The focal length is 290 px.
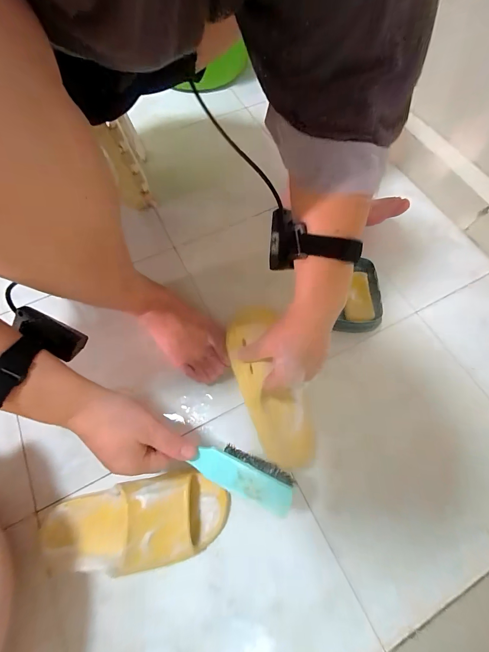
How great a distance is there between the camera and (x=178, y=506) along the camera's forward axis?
35.3cm

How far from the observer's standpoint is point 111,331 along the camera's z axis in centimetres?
49.0

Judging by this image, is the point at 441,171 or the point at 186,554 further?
the point at 441,171

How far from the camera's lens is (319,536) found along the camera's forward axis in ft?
1.249

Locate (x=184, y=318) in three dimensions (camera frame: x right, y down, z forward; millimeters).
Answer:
(-90, -12, 439)

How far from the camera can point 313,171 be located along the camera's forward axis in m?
0.258

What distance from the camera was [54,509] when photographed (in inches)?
14.97

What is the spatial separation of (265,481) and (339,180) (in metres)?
0.288

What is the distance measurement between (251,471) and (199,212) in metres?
0.527

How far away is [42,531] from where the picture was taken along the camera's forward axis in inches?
14.54

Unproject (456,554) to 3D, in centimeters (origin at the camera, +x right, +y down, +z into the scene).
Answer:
(27.1, 29.2, 37.4)

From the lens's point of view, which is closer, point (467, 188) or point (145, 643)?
point (145, 643)

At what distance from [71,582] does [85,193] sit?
0.476 metres

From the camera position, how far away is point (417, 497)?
41.7 cm

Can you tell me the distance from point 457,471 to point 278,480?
1.053 feet

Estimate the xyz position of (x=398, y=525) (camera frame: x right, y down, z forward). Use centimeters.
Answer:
(20.9, 27.0, 39.7)

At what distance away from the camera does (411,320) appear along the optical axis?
0.533 metres

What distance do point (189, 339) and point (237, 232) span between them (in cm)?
30.0

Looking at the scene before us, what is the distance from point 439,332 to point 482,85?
468mm

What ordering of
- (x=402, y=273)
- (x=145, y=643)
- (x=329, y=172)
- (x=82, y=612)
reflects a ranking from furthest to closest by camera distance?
1. (x=402, y=273)
2. (x=82, y=612)
3. (x=145, y=643)
4. (x=329, y=172)

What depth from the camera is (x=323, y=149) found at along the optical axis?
248mm

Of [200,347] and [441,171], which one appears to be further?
[441,171]

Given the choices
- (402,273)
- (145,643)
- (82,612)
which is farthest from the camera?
(402,273)
